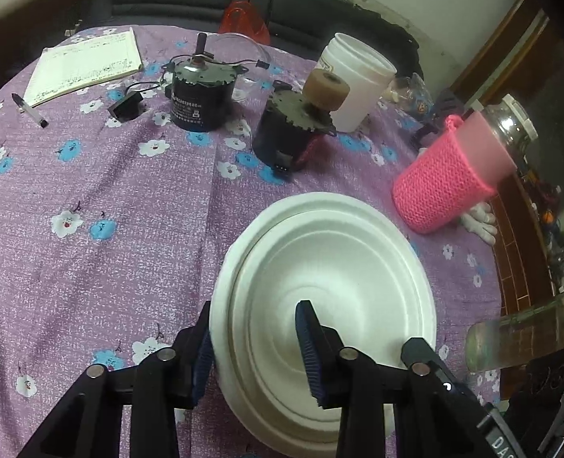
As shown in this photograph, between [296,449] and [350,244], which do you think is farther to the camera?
[350,244]

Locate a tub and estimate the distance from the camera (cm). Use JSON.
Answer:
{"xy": [353, 81], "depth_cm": 21.8}

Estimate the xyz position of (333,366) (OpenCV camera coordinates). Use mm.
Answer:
(19, 47, 75)

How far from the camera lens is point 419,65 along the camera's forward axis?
970 millimetres

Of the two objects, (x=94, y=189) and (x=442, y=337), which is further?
(x=442, y=337)

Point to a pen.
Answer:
[29,110]

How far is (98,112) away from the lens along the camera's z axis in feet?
0.576

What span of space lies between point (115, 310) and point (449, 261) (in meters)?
0.343

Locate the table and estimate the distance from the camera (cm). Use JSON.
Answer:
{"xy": [69, 229], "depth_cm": 12.4}

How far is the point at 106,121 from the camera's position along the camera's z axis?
0.175 meters

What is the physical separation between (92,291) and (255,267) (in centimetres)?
10.6

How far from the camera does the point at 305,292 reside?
159 mm

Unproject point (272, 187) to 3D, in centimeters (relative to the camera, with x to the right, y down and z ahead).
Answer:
(-0.8, -3.5, 20.4)

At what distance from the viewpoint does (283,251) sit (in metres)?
0.135

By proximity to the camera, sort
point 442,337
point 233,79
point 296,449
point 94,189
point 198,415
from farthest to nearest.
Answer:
point 442,337
point 233,79
point 94,189
point 198,415
point 296,449

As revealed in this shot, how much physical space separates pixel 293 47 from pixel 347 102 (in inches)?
38.26

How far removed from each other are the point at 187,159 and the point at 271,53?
287mm

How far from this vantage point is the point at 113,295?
4.76 inches

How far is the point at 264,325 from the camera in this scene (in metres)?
0.133

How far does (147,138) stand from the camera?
7.19 inches
